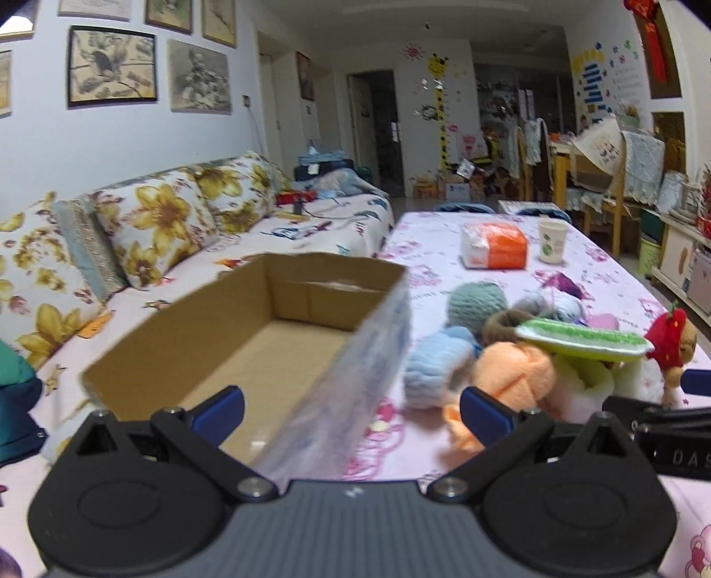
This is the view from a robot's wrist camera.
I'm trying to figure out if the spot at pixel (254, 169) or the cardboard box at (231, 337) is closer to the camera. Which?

It's the cardboard box at (231, 337).

